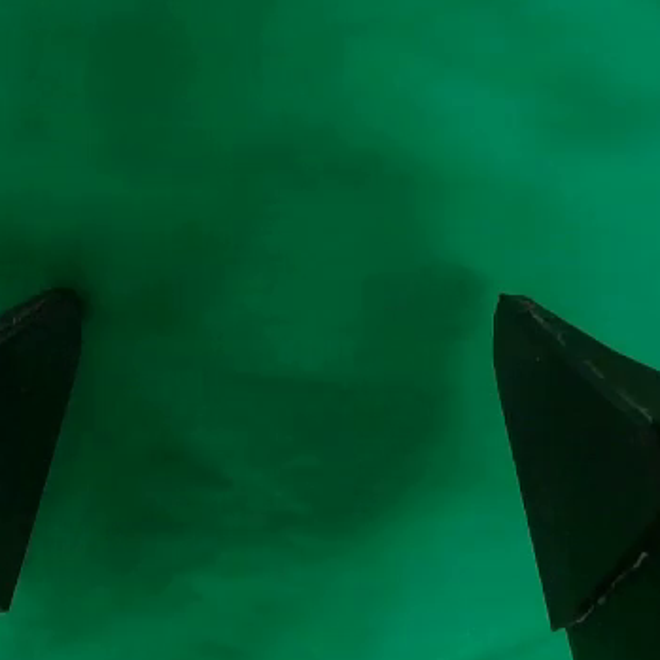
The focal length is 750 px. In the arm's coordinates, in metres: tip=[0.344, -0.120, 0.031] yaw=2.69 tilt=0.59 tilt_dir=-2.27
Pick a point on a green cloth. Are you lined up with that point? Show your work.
Green cloth: at (316, 59)
Going straight down, the gripper lands at: (274, 282)
Offset right in the image ≈ 0.010 m
Offset up in the image ≈ 0.047 m
Image right, in the arm's axes = (cos(yaw), sin(yaw)) = (cos(2.69), sin(2.69)) = (-0.900, 0.436)
Image up, in the arm's axes = (-sin(yaw), cos(yaw)) = (-0.436, -0.900)
Move = offset right · image right + offset up · image up = 0.010 · (-0.900, 0.436) + 0.047 · (-0.436, -0.900) = (-0.029, -0.038) m
New position = tip + move = (0.344, -0.120) + (-0.029, -0.038) = (0.315, -0.158) m
Distance to move = √((-0.029)² + (-0.038)²) = 0.048 m
Lined up (within 0.02 m)? 0.048 ≥ 0.02, so no
